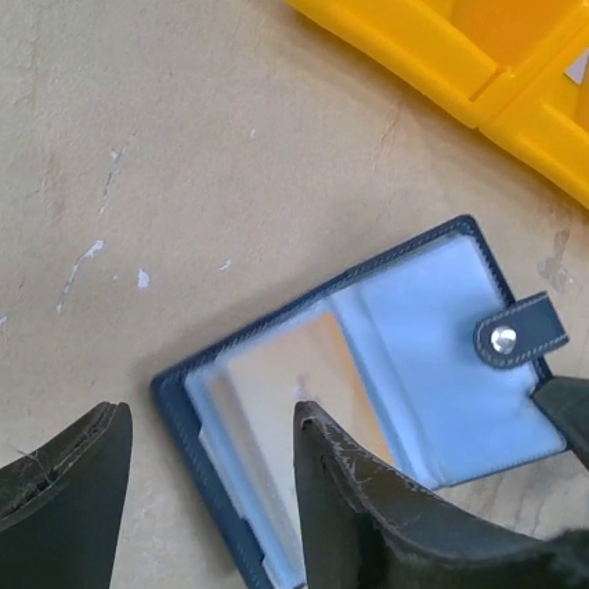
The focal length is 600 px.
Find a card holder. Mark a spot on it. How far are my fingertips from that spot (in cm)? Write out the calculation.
Where the fingertips would meet: at (210, 417), depth ~ 14.8 cm
Card holder: at (409, 344), depth ~ 24.3 cm
Forward = object depth - fingertip depth = 24.3 - 14.8 = 9.5 cm
Right of the fingertips ~ 7.7 cm
Down from the fingertips ~ -1.3 cm
Total distance = sqrt(forward**2 + right**2 + down**2) = sqrt(9.5**2 + 7.7**2 + (-1.3)**2) = 12.3 cm
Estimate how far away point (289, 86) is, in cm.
26.5
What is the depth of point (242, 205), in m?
0.252
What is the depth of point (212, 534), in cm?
24.3
